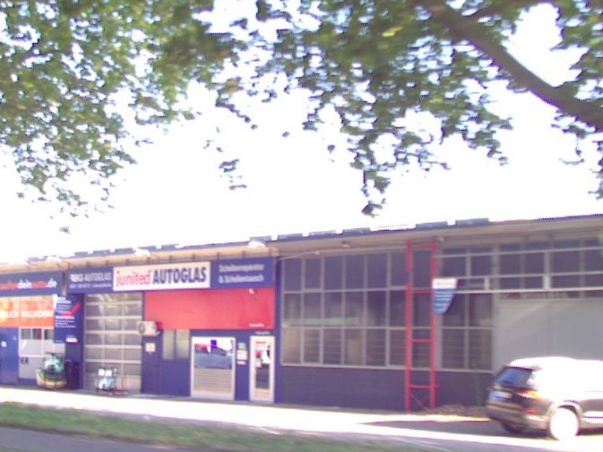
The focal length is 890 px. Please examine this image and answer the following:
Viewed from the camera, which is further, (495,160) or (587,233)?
(587,233)

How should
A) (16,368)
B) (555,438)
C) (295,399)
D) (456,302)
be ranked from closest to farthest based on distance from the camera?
1. (555,438)
2. (456,302)
3. (295,399)
4. (16,368)

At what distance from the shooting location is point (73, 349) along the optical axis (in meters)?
35.1

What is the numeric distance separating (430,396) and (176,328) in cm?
1041

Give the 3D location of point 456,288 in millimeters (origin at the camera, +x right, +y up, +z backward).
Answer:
(4315, -1758, -25879)

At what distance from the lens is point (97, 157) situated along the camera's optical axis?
814 inches

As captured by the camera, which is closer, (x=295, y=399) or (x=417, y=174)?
(x=417, y=174)

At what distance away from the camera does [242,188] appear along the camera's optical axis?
12969 millimetres

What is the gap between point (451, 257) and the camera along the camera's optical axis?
86.9 ft

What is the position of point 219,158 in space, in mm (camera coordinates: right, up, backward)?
(-1191, 916, -12766)

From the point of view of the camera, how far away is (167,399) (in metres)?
32.2

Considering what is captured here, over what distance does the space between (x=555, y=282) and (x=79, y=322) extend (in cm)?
1929

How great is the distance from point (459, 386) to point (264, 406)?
9.19 meters

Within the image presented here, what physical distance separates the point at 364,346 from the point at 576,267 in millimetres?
6763

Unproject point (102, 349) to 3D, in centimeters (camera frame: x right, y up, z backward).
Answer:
(-851, -510, -3723)

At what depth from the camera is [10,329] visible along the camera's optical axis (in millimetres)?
37937

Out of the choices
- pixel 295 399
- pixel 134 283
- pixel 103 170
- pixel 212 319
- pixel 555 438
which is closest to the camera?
pixel 555 438

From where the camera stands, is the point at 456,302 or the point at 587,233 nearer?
the point at 587,233

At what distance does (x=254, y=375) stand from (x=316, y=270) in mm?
4046

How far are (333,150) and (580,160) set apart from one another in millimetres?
4033

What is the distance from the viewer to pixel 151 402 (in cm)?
3253

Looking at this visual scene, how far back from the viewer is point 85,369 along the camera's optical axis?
35.1m

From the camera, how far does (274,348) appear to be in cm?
2969
